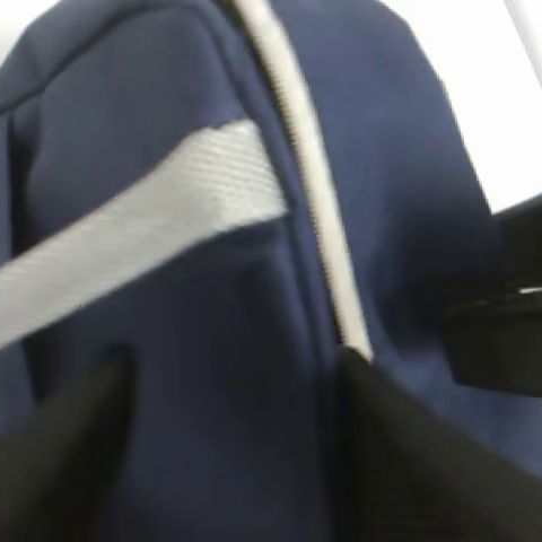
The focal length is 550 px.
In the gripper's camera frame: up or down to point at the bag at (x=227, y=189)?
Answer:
Should be up.
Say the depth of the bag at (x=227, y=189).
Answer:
That's 3.8 inches.
